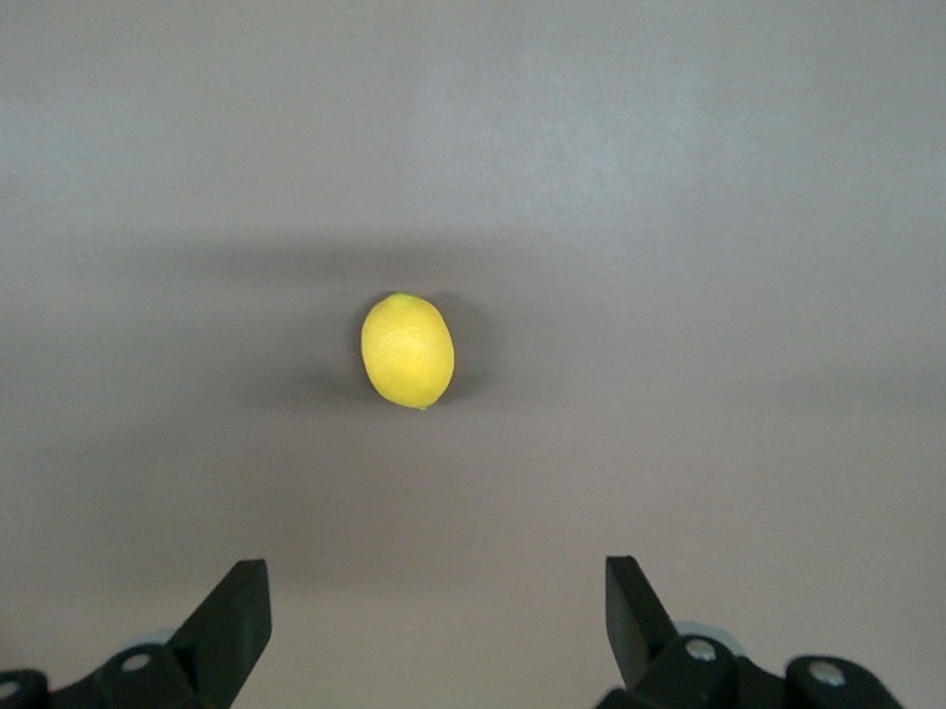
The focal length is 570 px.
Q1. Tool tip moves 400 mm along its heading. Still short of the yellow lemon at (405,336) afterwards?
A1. no

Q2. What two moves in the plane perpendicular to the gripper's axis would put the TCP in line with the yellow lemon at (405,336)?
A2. left by 34 mm and up by 48 mm

